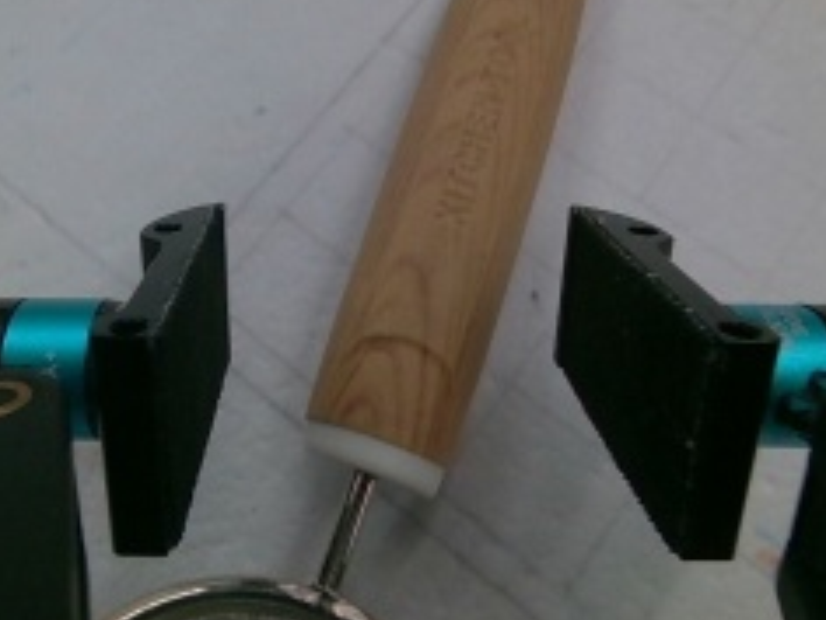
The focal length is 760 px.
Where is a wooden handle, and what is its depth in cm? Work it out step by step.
Location: (432, 267)
Edges: (403, 132), (535, 178)
Size in pixels = sqrt((535 - 403)**2 + (178 - 132)**2) = 140 px
Physical size ~ 2.2 cm
Depth = focal length * physical size / size in pixels = 760 * 2.2 / 140 = 11.9 cm
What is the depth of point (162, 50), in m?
0.150
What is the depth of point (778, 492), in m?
0.097
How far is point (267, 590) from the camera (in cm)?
10.5
